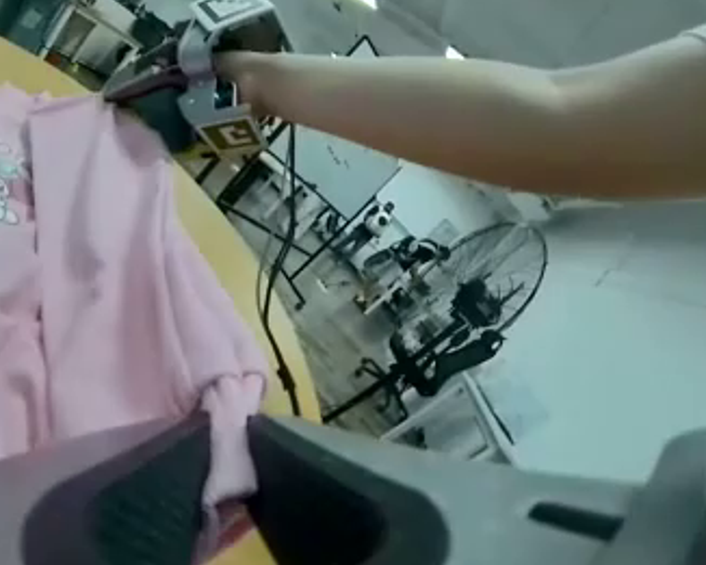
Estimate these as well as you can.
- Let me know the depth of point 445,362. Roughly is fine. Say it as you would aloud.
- ten feet
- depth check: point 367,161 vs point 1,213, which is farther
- point 367,161
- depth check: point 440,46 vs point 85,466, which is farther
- point 440,46
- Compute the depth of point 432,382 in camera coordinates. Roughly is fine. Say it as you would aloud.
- nine feet
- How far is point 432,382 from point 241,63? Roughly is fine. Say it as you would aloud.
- ten feet
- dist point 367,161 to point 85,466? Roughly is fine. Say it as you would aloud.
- eight feet
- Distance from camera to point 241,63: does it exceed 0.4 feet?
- yes
